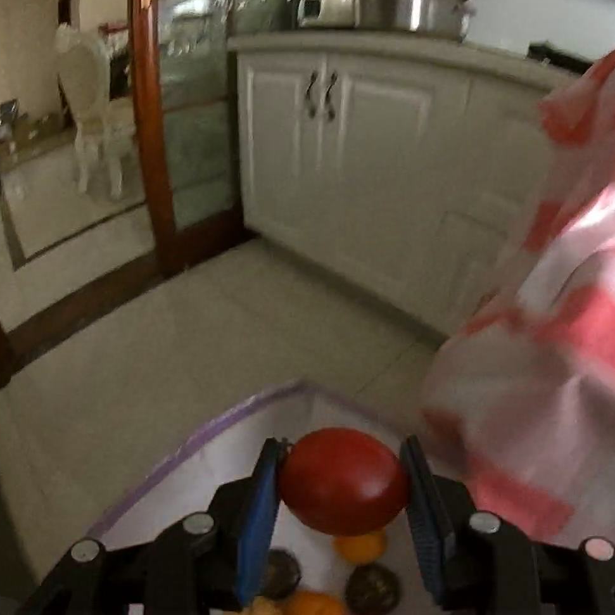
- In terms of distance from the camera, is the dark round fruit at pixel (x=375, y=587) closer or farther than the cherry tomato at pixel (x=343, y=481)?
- farther
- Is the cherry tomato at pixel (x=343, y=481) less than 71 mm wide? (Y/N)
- Y
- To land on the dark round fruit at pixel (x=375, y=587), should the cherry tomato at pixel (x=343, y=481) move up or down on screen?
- down
